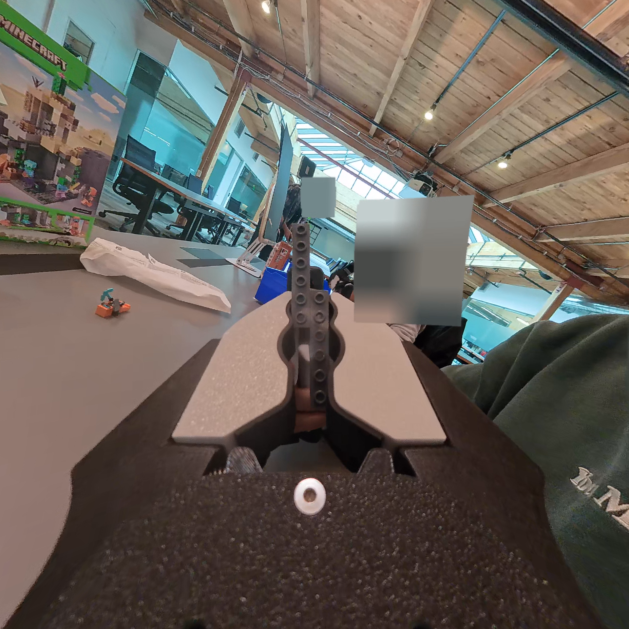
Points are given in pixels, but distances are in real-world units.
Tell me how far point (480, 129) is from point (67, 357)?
4.460 meters

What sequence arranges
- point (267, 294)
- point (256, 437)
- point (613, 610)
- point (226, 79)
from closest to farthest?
point (256, 437) → point (613, 610) → point (267, 294) → point (226, 79)

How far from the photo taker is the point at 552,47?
2310 millimetres

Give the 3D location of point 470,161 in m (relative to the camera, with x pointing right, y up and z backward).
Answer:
(2.469, 2.428, -4.183)

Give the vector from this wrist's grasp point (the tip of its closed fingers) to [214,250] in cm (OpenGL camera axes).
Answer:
(-45.1, 27.9, -104.9)

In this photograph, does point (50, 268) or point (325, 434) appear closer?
point (325, 434)

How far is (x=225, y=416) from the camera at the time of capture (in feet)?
0.220

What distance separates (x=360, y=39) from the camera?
320.6 centimetres

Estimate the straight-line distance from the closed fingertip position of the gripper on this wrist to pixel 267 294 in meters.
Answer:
0.664

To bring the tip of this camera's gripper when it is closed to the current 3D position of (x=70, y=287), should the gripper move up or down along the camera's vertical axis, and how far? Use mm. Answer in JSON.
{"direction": "up", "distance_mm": 27}

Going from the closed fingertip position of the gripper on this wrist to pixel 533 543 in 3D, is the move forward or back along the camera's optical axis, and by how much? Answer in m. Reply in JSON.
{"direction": "back", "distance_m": 0.096}

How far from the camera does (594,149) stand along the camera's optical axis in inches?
117.20

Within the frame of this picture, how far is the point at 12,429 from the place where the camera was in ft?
0.585

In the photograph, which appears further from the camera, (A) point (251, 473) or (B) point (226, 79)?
(B) point (226, 79)

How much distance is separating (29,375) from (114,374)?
0.059 m

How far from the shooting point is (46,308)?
11.69 inches

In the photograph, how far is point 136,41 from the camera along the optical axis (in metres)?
4.337

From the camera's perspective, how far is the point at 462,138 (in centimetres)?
364.9

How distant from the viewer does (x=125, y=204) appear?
162.34 inches

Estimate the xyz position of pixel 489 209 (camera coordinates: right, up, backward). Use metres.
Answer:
(3.168, 1.909, -4.784)

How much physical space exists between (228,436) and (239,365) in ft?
0.079

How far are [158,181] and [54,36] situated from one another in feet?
9.003

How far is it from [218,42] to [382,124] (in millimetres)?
2961

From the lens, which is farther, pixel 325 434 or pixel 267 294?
pixel 267 294

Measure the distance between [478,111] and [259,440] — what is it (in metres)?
4.632

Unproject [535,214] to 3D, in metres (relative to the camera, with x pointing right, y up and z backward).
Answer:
(3.740, 1.694, -4.466)

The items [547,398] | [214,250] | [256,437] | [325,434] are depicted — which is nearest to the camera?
[256,437]
